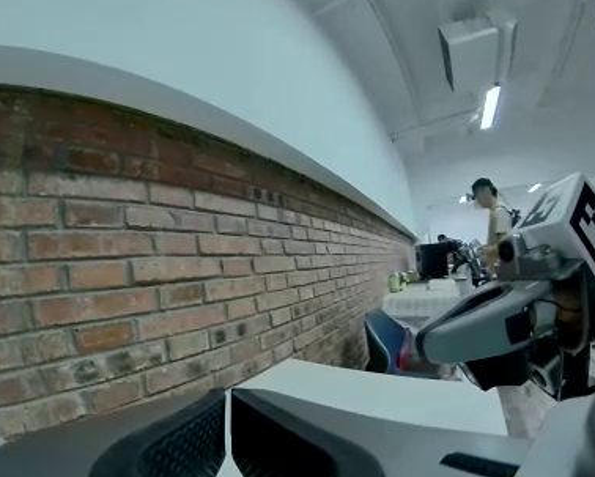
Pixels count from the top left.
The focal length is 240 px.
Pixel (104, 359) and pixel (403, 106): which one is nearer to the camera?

pixel (104, 359)

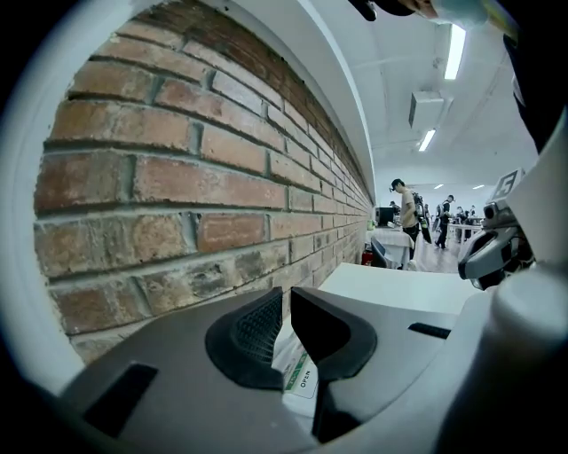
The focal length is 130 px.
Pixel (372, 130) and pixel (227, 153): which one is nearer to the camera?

pixel (227, 153)

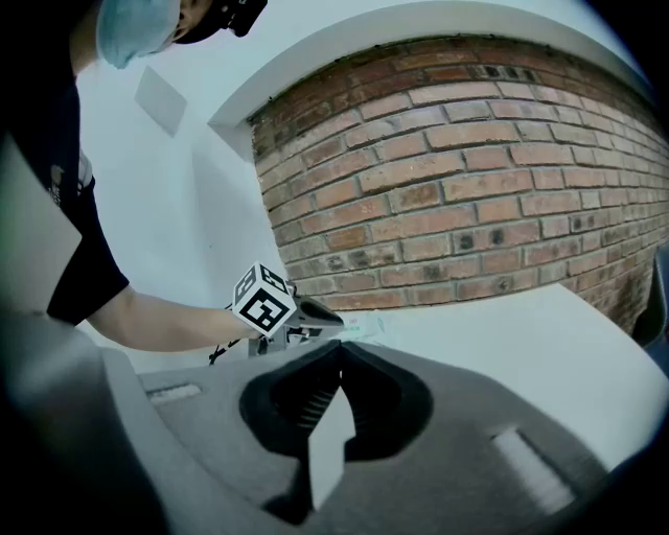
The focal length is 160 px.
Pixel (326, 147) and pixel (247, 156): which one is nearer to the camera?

pixel (326, 147)

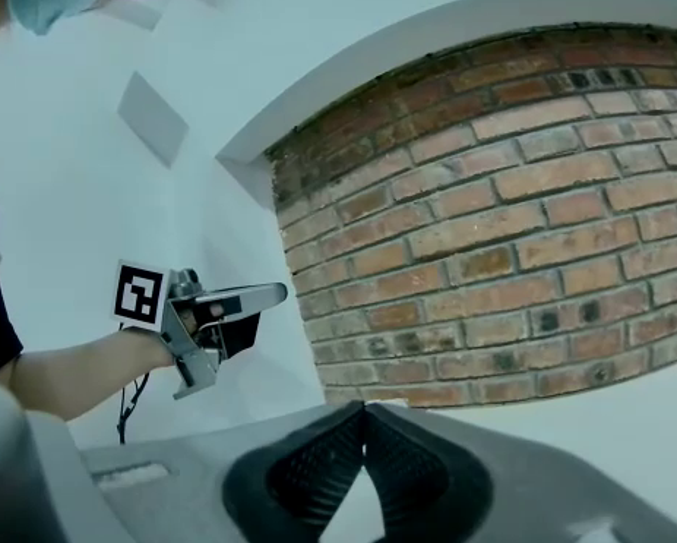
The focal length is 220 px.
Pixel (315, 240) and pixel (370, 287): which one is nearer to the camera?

pixel (370, 287)

